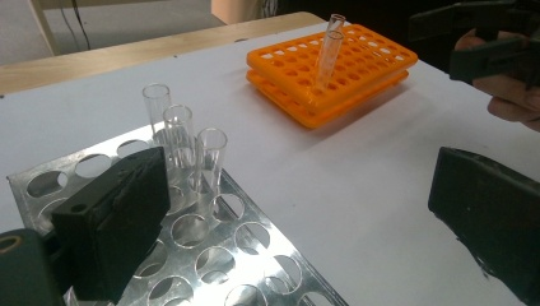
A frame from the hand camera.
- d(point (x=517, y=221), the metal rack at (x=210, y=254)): 12 cm.
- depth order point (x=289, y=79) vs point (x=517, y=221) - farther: Point (x=289, y=79).
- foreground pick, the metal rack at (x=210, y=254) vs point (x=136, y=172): Point (x=136, y=172).
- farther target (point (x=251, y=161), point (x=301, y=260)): Point (x=251, y=161).
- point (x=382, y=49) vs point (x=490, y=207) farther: Point (x=382, y=49).
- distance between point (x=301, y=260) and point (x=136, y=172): 10 cm.
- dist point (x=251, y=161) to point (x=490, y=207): 22 cm.
